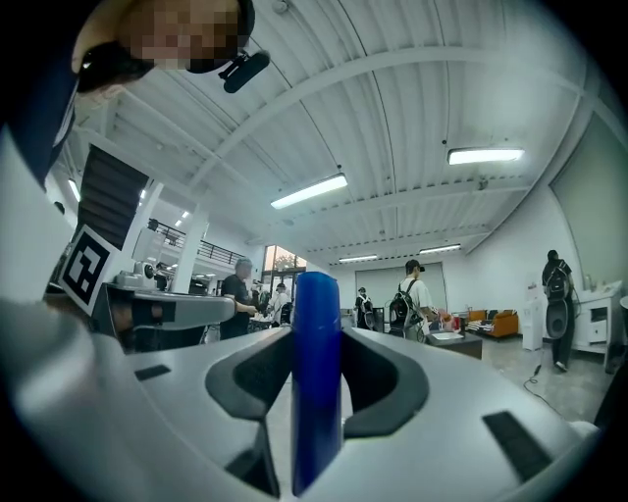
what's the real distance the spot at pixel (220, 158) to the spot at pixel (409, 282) 2.85 meters
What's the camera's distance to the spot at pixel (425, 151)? 1.45 meters
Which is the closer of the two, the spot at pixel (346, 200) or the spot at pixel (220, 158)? The spot at pixel (220, 158)
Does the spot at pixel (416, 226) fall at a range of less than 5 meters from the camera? Yes
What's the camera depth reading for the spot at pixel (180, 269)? 1.75 meters
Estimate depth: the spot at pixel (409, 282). 1.59 meters
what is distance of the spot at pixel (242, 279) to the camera 1.66 meters
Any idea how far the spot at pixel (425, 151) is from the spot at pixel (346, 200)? 1.48 meters
